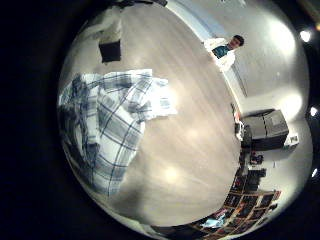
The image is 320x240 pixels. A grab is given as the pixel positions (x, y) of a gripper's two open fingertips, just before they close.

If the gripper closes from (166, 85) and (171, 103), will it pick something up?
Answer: No

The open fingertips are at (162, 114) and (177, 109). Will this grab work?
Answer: No

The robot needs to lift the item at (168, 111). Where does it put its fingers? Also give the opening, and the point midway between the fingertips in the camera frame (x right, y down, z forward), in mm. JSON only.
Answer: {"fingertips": [[167, 104], [170, 119]], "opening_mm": 43, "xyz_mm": [-63, 16, 201]}

